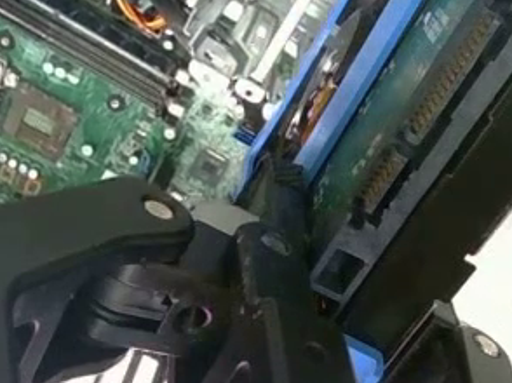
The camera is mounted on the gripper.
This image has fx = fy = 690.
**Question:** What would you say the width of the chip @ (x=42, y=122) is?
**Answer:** 4.1 cm

